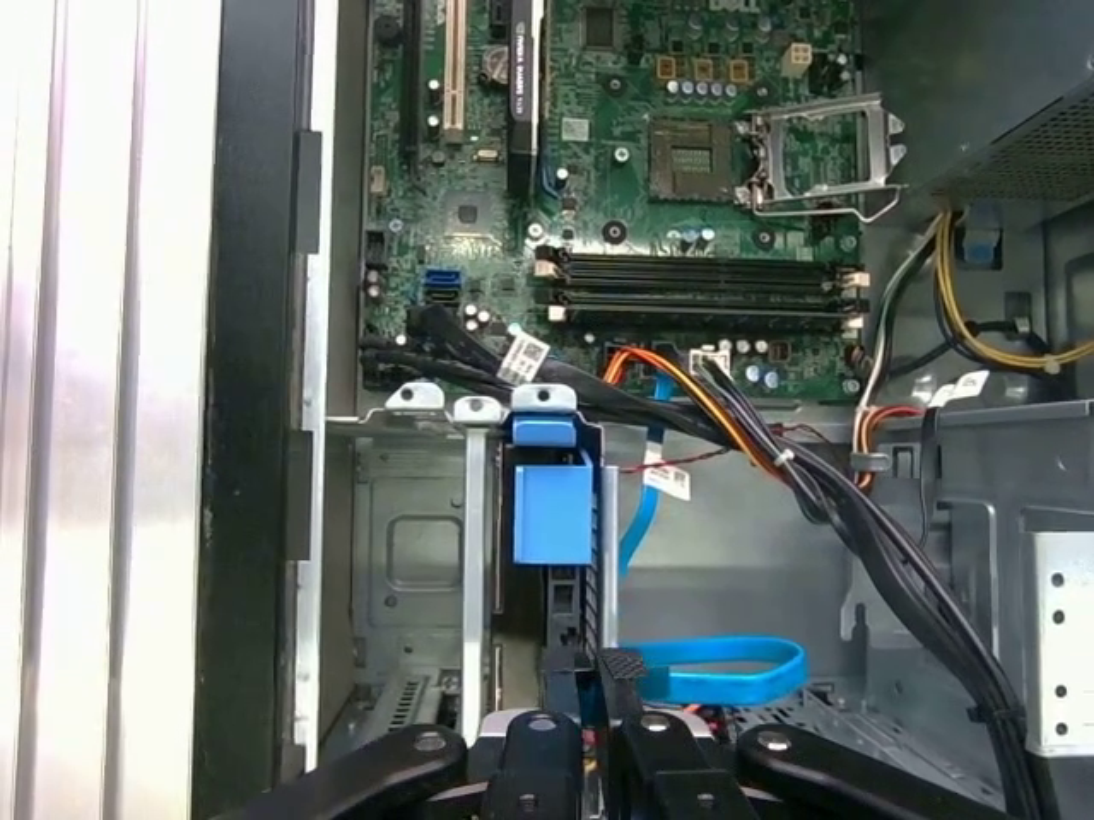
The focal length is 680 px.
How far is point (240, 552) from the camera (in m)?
0.158
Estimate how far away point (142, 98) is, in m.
0.339
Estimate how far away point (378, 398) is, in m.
0.318
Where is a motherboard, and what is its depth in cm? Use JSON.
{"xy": [564, 158], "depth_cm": 33.1}
